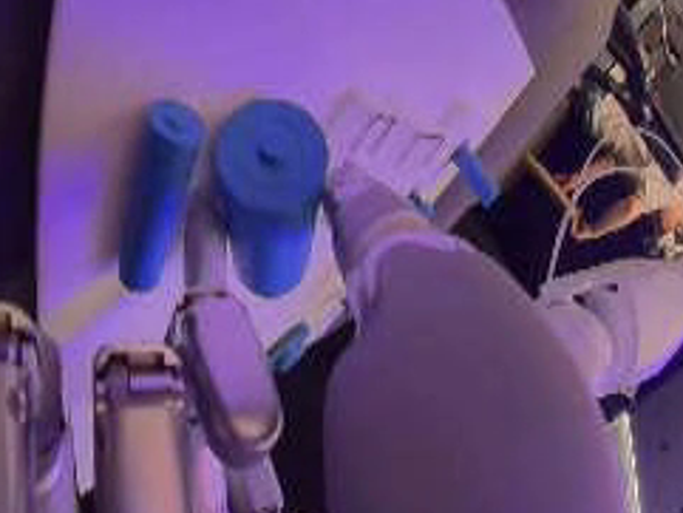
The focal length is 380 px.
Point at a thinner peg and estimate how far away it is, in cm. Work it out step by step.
Location: (160, 191)
Edges: (129, 290), (181, 102)
Span in pixels = sqrt((181 - 129)^2 + (290 - 102)^2) = 195 px
Actual span: about 5.1 cm
Depth = focal length * actual span / span in pixels = 380 * 5.1 / 195 = 9.9 cm
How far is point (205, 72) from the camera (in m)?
0.090
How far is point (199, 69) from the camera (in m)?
0.088
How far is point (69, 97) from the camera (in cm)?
7.0
